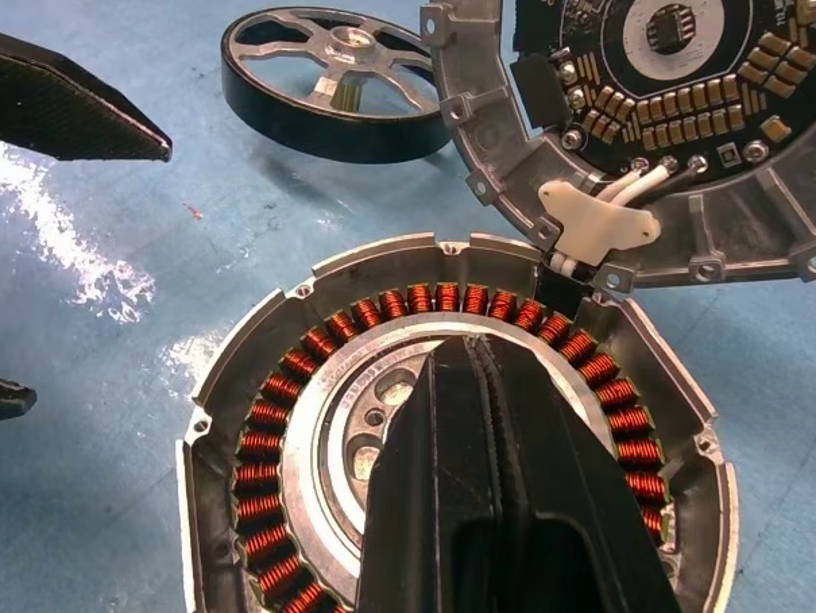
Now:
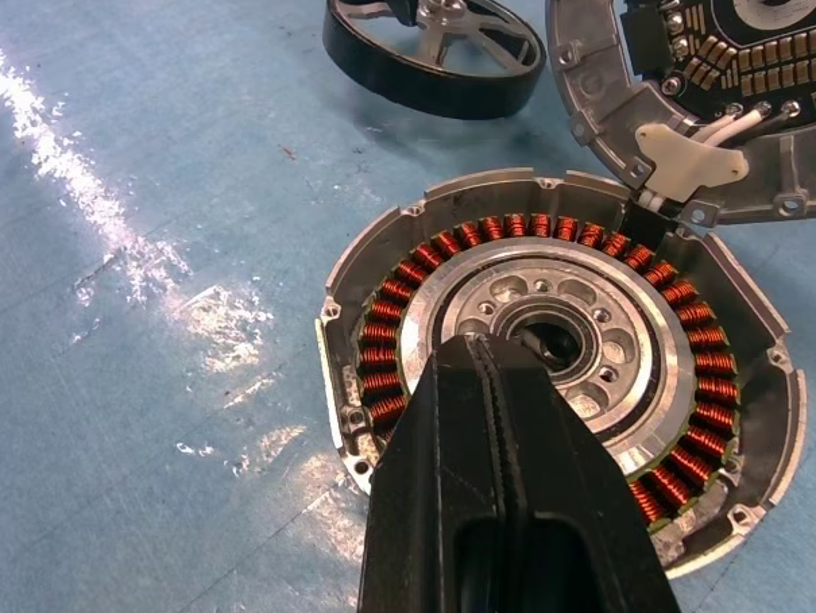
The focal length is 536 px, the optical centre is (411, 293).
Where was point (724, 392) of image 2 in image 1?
[650, 488]
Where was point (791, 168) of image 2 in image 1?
[703, 229]
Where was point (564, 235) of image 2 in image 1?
[473, 307]
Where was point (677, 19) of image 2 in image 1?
[570, 68]
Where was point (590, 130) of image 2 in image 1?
[491, 188]
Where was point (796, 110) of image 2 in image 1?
[703, 165]
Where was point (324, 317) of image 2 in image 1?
[190, 435]
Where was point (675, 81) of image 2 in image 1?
[574, 135]
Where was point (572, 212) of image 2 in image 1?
[483, 277]
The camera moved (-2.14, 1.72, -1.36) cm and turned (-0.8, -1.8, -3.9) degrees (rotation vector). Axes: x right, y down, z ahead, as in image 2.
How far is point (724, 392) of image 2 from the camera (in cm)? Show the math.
In image 1: (650, 488)
Lens distortion: small
Without the rotation = (650, 488) rotated by (0.8, 1.8, 3.9) degrees = (655, 499)
Disparity in y = 499 - 392 = 107 px
Pixels from centre = 499 - 293 = 206 px
Depth = (focal length * move down - pixels from centre * move ahead) / disparity = (536 * 1.72 - 206 * (-1.36)) / 107 = (921.92 - (-280.16)) / 107 = 1202.08 / 107 = 11.2 cm
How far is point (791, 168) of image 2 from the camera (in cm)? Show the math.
In image 1: (703, 229)
Lens distortion: small
Without the rotation = (703, 229) rotated by (0.8, 1.8, 3.9) degrees = (730, 241)
Disparity in y = 241 - 168 = 73 px
Pixels from centre = 241 - 293 = -52 px
Depth = (focal length * move down - pixels from centre * move ahead) / disparity = (536 * 1.72 - (-52) * (-1.36)) / 73 = (921.92 - 70.72) / 73 = 851.2 / 73 = 11.7 cm
